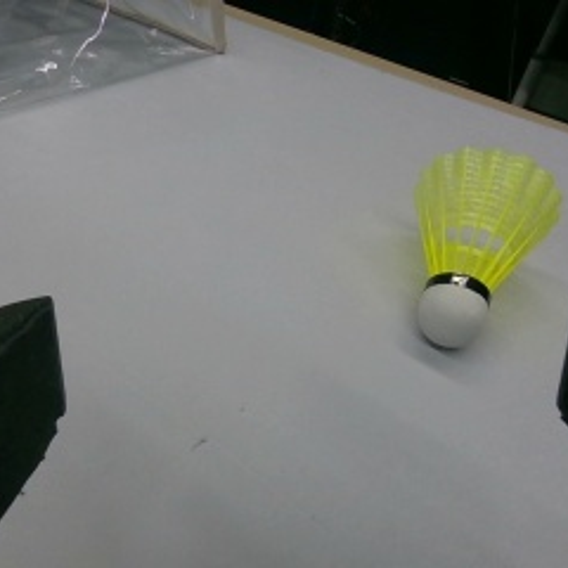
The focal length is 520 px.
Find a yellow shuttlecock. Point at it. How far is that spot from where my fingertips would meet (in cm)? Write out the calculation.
Where the fingertips would meet: pixel (307, 313), depth ≈ 11.2 cm
Yellow shuttlecock: pixel (488, 195), depth ≈ 21.4 cm
Forward = object depth − fingertip depth = 21.4 − 11.2 = 10.2 cm
Right of the fingertips ≈ 8.4 cm
Down from the fingertips ≈ -4.3 cm
Distance = √(forward² + right² + down²) = √(10.2² + 8.4² + (-4.3)²) = 13.9 cm
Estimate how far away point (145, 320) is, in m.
0.204
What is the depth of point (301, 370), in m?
0.195
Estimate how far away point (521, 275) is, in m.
0.257
